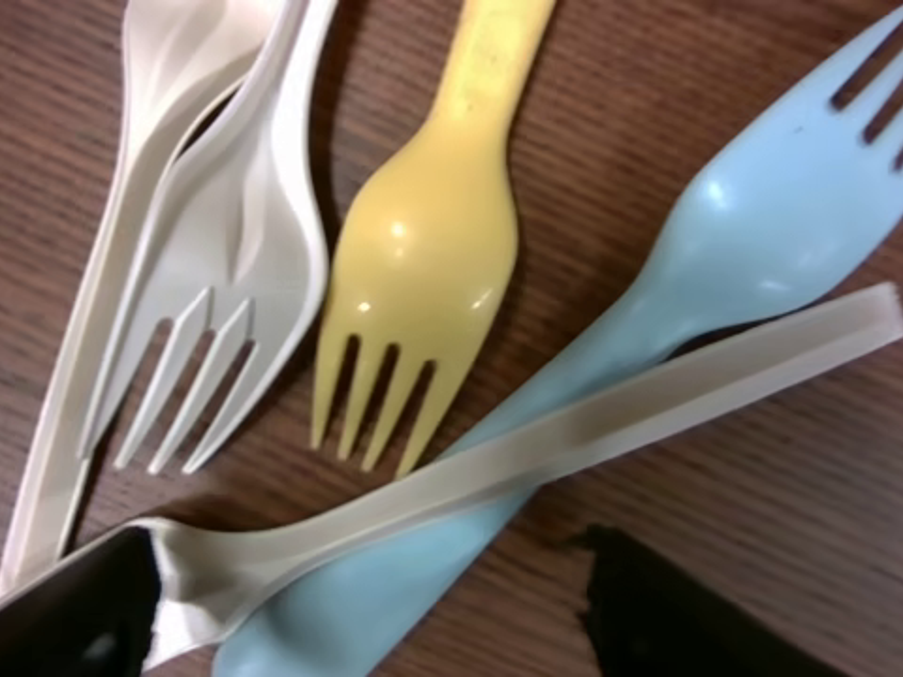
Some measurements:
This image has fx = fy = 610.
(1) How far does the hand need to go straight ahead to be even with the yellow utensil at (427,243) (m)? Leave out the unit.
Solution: 0.017
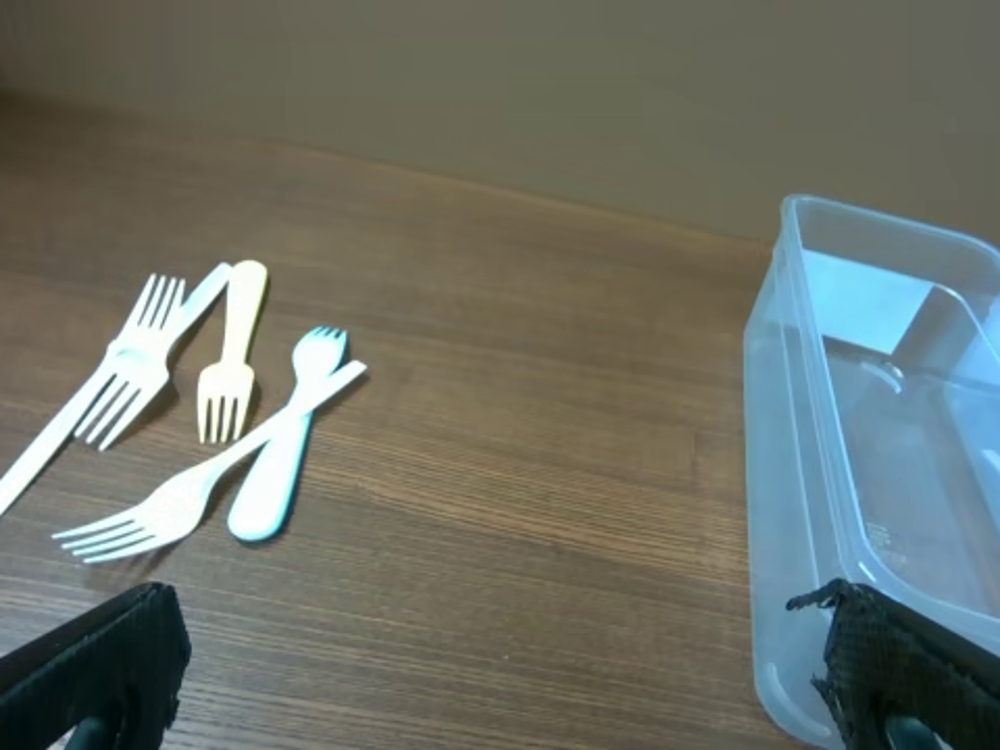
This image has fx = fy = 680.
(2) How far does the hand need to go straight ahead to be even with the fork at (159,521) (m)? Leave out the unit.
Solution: 0.153
